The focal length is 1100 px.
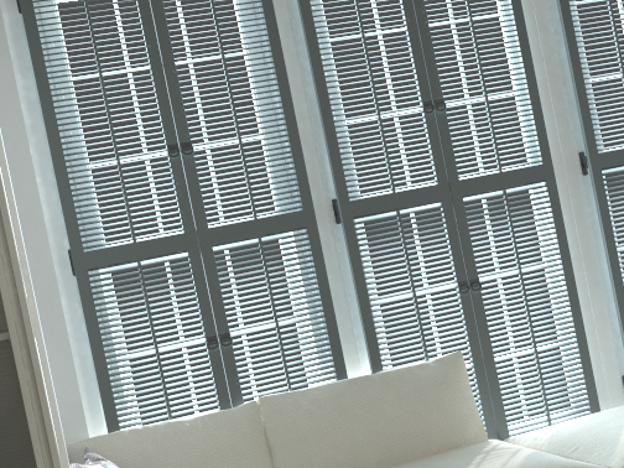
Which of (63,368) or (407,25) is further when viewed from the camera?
(407,25)

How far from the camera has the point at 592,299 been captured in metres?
4.25

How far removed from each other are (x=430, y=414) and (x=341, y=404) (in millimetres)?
318

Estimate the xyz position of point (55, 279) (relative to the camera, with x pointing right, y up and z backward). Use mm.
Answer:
(-861, -152, -3657)

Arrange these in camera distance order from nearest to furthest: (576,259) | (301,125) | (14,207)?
(14,207)
(301,125)
(576,259)

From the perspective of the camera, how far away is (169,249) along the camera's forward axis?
3.74m

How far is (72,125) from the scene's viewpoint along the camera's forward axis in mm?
3751

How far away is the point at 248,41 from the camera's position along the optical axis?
395 centimetres

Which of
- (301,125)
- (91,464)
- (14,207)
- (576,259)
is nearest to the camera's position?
(14,207)

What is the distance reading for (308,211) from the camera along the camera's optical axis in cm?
390

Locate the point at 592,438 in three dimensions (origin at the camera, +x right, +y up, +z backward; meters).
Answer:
(0.93, -0.68, -3.66)

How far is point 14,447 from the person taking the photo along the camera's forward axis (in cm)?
280

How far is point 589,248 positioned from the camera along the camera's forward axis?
4.26 metres

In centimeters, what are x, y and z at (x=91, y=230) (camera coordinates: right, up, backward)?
(-76, 1, -374)

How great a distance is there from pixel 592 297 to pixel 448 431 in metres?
0.86

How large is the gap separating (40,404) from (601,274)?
99.0 inches

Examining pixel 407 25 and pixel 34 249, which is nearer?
pixel 34 249

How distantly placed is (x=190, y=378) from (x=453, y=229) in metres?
1.10

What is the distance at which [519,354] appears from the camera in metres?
4.10

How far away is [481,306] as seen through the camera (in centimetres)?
406

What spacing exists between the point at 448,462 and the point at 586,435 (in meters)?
0.49

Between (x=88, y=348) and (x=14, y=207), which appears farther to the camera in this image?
(x=88, y=348)

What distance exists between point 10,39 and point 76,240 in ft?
2.35
